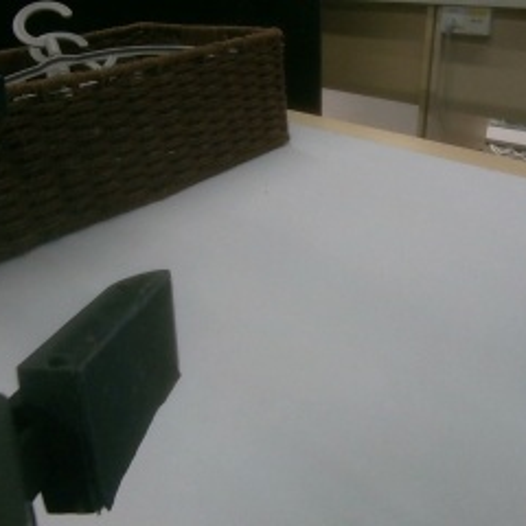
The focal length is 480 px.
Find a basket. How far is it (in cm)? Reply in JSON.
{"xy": [115, 134], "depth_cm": 40.3}
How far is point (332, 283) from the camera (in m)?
0.33
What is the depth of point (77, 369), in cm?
6.4
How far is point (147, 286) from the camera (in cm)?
9.0
